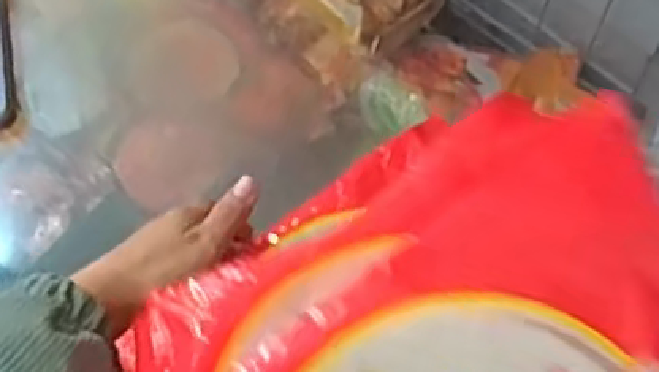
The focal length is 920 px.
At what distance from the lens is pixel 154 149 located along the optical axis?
1.078m

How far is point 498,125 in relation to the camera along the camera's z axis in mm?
422

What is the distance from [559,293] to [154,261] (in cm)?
22.1

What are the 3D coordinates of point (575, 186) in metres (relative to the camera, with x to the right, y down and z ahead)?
(0.109, 0.000, 0.406)

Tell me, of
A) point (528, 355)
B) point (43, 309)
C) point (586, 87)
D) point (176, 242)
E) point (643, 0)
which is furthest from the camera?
point (586, 87)

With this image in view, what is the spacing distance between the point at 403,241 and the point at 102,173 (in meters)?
0.730

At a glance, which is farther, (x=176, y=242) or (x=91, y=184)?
(x=91, y=184)

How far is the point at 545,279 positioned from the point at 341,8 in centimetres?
75.3

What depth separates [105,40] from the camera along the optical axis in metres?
1.140

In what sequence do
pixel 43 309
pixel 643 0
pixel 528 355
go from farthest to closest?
pixel 643 0, pixel 43 309, pixel 528 355

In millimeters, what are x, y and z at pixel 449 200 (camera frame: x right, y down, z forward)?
(52, 6, 403)

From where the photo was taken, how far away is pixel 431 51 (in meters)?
1.162

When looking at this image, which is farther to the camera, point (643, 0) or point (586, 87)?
point (586, 87)

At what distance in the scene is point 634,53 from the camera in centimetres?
106.9

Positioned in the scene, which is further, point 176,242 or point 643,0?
point 643,0

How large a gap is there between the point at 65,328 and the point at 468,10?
2.994ft

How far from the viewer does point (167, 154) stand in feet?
3.532

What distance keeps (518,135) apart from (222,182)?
69.0 centimetres

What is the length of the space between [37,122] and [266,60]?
0.283 m

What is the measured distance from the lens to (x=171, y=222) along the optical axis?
0.524m

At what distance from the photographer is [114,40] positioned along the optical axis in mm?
1141

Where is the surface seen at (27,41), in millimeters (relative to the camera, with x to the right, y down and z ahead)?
(-367, -176, 1101)

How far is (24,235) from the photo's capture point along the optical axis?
1019 millimetres
